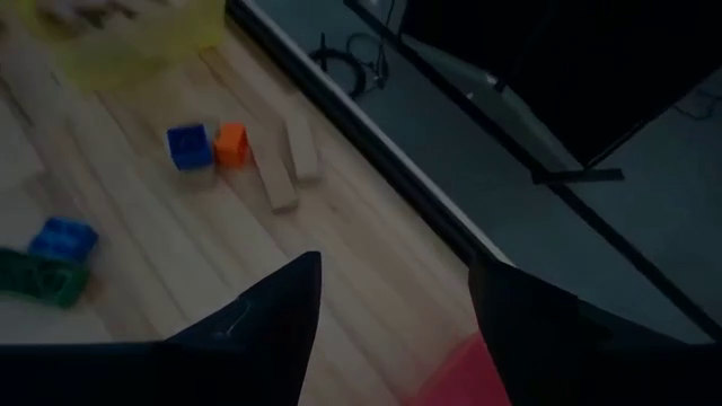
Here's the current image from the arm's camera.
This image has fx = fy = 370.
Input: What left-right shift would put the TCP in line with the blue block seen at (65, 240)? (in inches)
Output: 9.8 in left
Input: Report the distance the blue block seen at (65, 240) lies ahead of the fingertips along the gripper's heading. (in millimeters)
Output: approx. 165 mm
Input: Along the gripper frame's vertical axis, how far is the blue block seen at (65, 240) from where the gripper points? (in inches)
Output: 2.9 in down
